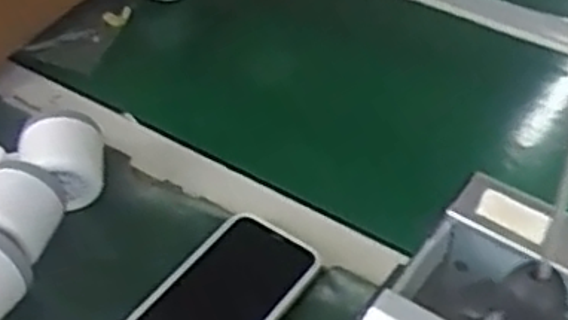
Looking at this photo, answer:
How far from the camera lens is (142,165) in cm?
68.1

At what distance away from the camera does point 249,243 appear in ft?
2.03

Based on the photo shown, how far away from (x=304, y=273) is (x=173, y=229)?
0.324ft

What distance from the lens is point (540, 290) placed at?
0.19 m

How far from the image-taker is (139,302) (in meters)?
0.58

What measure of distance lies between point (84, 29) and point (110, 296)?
0.33m

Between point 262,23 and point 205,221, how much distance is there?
0.32m

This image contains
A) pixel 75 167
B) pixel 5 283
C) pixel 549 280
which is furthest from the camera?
pixel 75 167

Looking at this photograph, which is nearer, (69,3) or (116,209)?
(116,209)

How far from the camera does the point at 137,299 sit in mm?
584

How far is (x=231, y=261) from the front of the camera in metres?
0.61

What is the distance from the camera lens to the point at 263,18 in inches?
35.11

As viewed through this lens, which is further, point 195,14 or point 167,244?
point 195,14

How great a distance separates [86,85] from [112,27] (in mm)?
99

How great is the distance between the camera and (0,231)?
0.56m

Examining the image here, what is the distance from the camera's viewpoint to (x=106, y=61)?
2.632 feet

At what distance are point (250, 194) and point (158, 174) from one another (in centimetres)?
7.3

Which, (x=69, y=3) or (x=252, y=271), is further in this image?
(x=69, y=3)

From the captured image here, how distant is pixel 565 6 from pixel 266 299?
551mm

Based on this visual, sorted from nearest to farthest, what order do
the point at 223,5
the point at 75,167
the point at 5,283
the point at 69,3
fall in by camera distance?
the point at 5,283
the point at 75,167
the point at 69,3
the point at 223,5

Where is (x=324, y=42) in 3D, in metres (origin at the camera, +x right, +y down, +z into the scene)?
(0.041, -0.117, 0.888)

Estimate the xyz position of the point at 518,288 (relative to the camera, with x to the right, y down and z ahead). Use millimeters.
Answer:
(49, 26, 189)

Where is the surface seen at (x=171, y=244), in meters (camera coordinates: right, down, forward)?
(-0.077, 0.058, 0.616)
